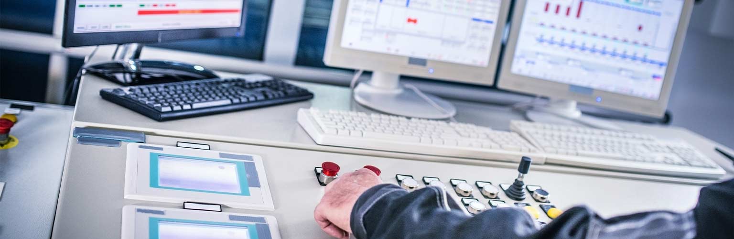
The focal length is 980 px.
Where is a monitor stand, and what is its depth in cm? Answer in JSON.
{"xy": [145, 68], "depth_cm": 195.7}
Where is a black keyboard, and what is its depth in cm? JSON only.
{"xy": [205, 97], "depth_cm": 179.4}
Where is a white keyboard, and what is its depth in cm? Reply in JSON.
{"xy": [415, 136], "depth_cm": 178.4}
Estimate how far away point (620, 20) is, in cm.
213.3
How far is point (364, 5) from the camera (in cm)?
197.6
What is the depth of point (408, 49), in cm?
203.1
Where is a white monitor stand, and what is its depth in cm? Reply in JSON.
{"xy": [401, 98], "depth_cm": 210.6}
